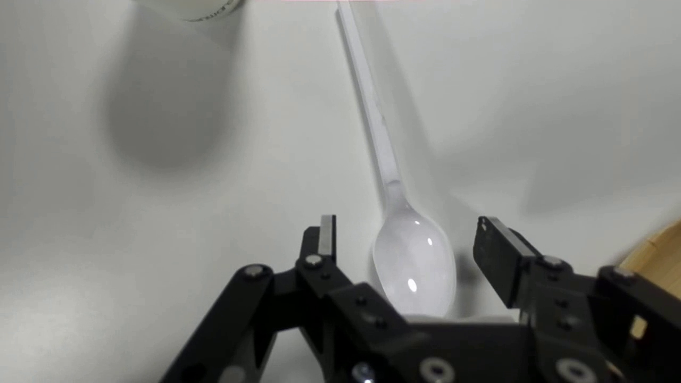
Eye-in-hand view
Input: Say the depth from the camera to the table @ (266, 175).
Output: Close to 19.6 cm.
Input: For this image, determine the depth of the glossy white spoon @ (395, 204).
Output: The camera is 18.9 cm from the glossy white spoon @ (395, 204).
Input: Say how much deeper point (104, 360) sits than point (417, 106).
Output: 4.0 cm.
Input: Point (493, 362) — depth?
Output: Point (493, 362) sits about 7.6 cm away.
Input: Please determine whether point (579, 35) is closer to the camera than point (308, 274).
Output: no
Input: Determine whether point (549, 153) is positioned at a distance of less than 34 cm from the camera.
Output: yes
